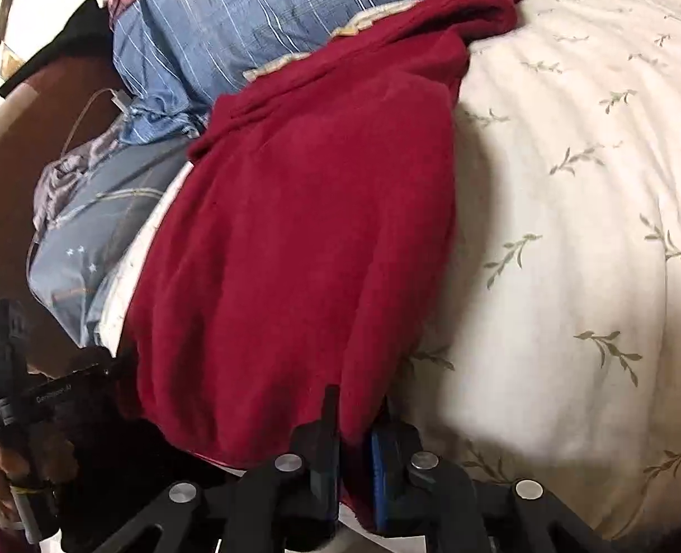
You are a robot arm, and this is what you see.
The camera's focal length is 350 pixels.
1. How far does the camera sit from the point at (x=333, y=310) (cm)?
Close to 12.8 cm.
2. The point at (x=378, y=236) is less than 30 cm from camera, true? Yes or no?
Yes.
3. How much depth separates the point at (x=610, y=330) from the point at (x=419, y=48) (cm)?
Roughly 12.2 cm farther from the camera.
